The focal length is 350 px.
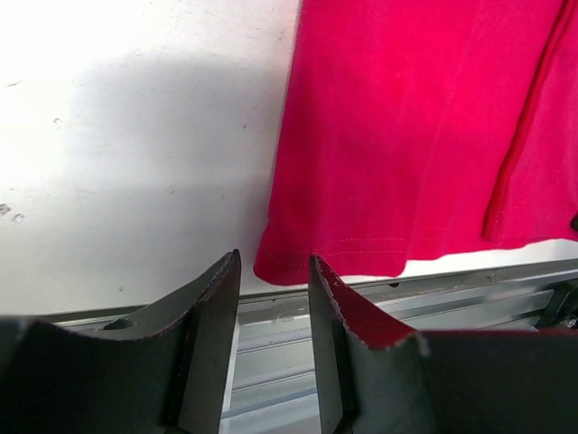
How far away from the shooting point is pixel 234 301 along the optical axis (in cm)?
13.8

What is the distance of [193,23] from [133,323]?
0.097 meters

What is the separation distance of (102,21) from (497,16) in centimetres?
17.1

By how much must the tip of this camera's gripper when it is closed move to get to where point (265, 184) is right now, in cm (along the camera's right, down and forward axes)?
(-0.4, -3.3, 0.5)

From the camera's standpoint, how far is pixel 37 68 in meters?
0.105

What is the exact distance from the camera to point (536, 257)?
28.4cm

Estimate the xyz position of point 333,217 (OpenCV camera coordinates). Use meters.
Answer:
(0.022, -0.001, 0.172)

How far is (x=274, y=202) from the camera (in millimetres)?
157

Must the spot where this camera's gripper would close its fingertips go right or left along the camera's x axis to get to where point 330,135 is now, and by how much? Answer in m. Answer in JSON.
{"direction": "right", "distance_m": 0.024}

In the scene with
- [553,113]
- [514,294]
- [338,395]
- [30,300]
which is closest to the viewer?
[338,395]

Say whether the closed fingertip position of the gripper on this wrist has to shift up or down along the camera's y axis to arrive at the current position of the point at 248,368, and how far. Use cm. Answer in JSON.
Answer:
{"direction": "down", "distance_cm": 6.6}

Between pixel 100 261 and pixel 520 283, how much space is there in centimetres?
30.5

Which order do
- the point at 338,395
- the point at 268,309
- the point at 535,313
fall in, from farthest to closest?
the point at 535,313 > the point at 268,309 > the point at 338,395

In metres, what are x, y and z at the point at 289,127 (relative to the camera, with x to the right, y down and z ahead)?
(0.001, -0.038, 0.146)

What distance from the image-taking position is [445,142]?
187mm

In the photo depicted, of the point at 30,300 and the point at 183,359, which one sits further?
the point at 30,300

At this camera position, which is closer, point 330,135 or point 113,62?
point 113,62

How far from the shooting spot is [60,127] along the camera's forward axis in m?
0.114

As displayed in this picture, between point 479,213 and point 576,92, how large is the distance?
89mm

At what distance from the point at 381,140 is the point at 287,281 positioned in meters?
0.082

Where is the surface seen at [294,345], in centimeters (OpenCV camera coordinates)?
(0.4, 7.3, 20.5)

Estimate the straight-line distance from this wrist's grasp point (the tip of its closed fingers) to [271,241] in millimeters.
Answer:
17

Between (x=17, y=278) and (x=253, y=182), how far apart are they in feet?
0.312

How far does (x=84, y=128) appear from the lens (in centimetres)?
11.7

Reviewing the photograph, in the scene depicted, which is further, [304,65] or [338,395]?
[304,65]

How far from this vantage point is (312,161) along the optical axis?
0.154 meters

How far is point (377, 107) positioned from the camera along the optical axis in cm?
15.9
